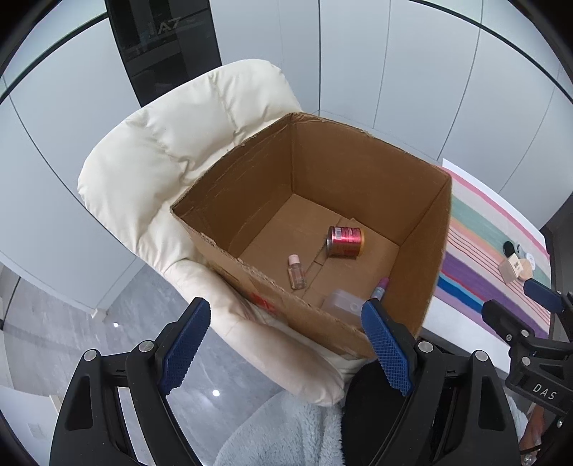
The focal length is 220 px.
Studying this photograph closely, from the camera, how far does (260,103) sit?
0.415 meters

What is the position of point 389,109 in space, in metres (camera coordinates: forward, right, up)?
(1.042, 0.632, 0.804)

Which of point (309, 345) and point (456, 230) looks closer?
point (309, 345)

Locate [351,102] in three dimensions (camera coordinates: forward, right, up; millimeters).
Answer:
(1182, 434, 914)

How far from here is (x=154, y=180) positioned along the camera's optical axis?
0.314 meters

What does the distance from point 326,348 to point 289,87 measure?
56.3cm

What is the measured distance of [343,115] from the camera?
1.303 metres

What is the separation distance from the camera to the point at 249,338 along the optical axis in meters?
0.257

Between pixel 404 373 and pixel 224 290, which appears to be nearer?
pixel 404 373

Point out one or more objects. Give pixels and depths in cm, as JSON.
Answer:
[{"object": "cream padded chair", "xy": [172, 143], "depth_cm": 33.9}]

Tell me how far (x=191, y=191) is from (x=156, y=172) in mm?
135

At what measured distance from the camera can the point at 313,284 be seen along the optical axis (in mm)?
405

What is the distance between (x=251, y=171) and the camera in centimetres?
35.2

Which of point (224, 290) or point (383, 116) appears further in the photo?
point (383, 116)

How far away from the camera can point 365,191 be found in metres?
0.389

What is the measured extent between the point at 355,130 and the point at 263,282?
0.276m

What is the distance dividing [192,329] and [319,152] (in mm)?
376

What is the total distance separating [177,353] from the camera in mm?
71
